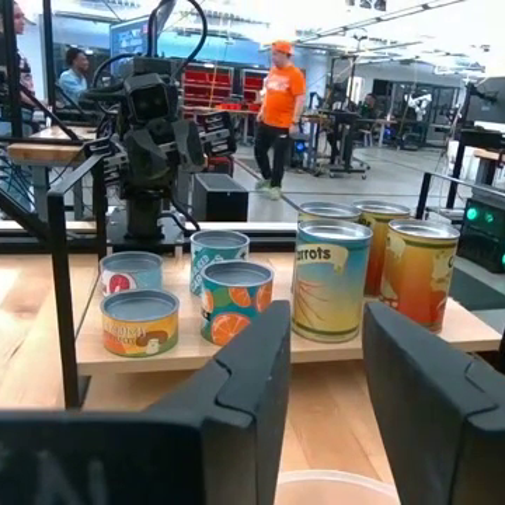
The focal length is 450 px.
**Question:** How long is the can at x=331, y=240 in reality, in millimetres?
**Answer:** 110mm

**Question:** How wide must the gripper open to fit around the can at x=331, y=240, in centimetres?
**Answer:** 6.2cm

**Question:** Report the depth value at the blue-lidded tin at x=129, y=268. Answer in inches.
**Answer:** 18.7in

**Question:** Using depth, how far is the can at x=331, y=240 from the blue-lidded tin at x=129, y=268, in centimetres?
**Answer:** 22.4cm

